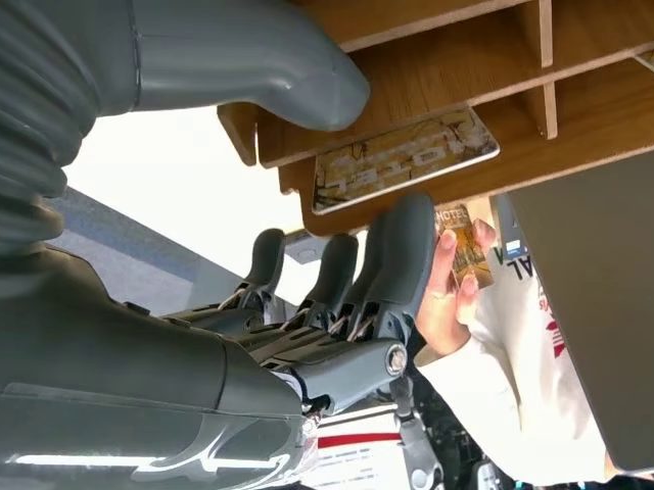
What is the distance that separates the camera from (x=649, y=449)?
7.96 inches

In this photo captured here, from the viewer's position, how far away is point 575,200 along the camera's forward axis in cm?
30.9

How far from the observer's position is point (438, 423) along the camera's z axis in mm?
1858

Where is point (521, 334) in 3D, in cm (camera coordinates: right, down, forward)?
(35.8, 16.5, 77.9)

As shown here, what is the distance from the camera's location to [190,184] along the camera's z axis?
380 millimetres

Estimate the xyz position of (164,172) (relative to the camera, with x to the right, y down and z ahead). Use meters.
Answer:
(-0.129, -0.058, 0.362)

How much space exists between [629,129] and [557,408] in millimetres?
756

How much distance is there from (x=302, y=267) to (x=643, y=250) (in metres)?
0.370

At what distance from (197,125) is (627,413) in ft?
1.061

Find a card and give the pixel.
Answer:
[464, 246]

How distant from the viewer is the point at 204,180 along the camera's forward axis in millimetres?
377

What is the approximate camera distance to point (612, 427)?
216 millimetres

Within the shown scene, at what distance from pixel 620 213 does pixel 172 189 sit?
346 millimetres

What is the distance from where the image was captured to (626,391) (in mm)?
222

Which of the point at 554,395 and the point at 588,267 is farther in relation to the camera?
the point at 554,395

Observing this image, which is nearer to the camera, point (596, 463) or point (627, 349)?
point (627, 349)

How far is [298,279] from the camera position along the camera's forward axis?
0.578m

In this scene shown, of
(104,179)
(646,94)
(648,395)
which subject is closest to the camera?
(646,94)
